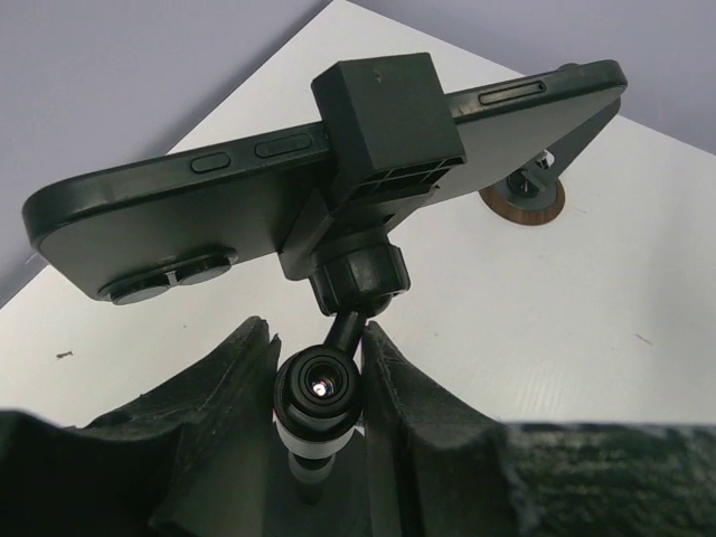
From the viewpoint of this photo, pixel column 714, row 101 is 59.8 cm away.
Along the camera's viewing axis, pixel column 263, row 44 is 58.3 cm out.
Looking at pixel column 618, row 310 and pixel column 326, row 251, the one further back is pixel column 618, row 310.
